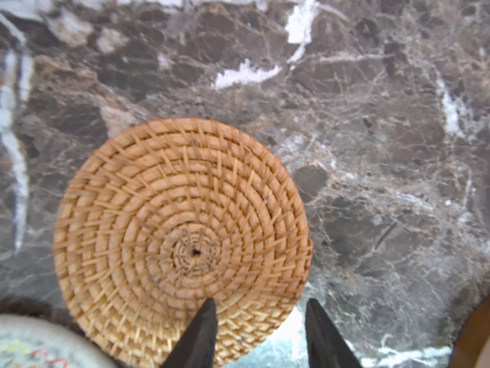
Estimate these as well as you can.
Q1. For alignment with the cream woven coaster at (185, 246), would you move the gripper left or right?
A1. left

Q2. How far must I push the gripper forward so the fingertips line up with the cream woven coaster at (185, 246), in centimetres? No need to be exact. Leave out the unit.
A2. 1

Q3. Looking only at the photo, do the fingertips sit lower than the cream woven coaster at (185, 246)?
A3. yes

